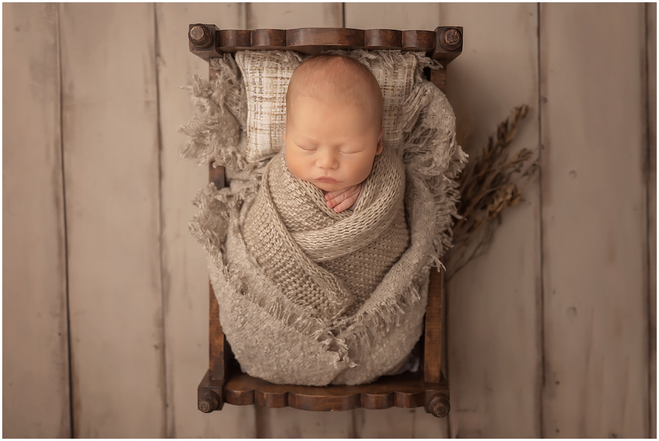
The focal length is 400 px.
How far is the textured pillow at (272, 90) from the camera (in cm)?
63.4
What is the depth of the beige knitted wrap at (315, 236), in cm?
60.5
